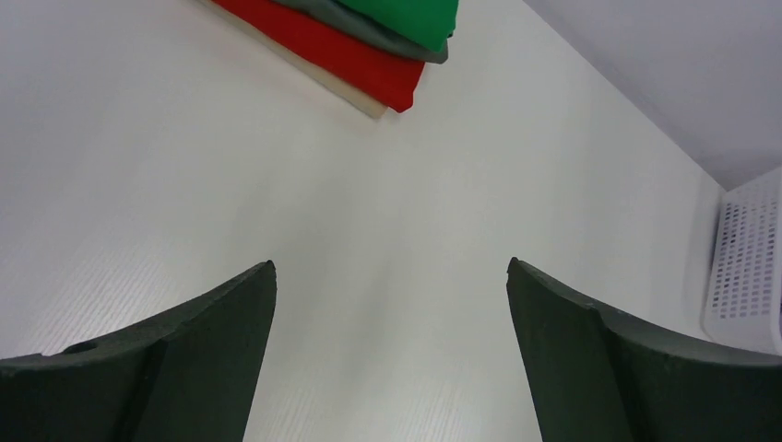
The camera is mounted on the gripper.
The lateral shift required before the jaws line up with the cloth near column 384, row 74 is 0.9 cm left.
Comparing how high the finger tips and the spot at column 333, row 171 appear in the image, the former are lower.
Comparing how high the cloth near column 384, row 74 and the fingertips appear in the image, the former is higher.
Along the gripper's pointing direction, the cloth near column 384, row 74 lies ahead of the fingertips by 24.9 cm.
